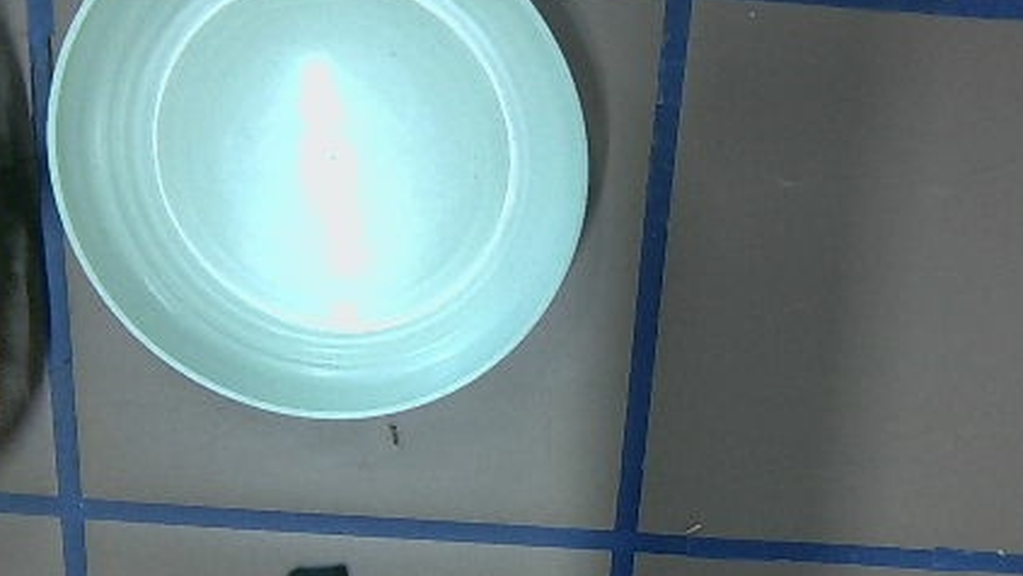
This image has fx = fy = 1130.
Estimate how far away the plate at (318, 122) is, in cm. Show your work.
Actual size ≈ 19.4 cm
Edge pixels: (49, 151), (584, 151)
Size in pixels = 584 − 49 = 535 px
Distance = focal length × actual size / size in pixels = 1130 × 19.4 / 535 = 41.0 cm
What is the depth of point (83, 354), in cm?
46.2
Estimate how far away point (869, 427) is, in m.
0.480
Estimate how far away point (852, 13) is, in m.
0.426
